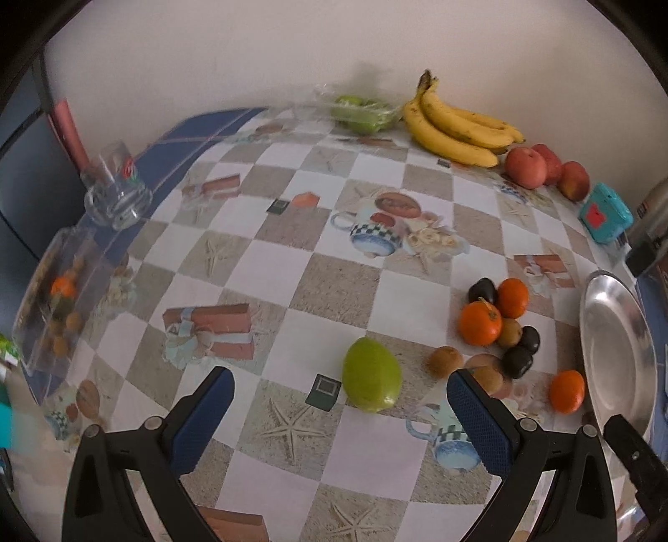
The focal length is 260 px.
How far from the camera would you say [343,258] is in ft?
0.77

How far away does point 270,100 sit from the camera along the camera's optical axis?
1.426ft

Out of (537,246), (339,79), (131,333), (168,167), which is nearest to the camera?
(131,333)

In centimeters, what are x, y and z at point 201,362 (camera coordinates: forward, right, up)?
(18.4, -11.2, -5.7)

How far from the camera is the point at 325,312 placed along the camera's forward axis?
0.21 meters

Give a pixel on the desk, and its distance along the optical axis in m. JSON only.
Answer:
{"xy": [292, 292], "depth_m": 0.217}

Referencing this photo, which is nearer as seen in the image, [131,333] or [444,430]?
[444,430]

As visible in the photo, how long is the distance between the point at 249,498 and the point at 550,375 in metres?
0.28

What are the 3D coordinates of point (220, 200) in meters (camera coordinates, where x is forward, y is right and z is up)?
(0.280, -0.147, 0.116)

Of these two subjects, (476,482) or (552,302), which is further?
(552,302)

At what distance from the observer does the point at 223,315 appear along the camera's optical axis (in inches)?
8.08

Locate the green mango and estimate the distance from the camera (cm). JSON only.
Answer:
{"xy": [370, 375], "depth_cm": 14.9}

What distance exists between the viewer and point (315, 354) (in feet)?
0.62

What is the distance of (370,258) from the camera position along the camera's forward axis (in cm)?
23.4

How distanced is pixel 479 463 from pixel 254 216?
318 millimetres

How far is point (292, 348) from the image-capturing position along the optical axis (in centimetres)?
19.2

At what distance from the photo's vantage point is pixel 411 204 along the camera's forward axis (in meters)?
0.27

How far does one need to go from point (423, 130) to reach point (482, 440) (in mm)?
391

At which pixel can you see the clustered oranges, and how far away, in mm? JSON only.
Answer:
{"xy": [480, 323], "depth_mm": 172}

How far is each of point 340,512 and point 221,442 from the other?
0.329 ft
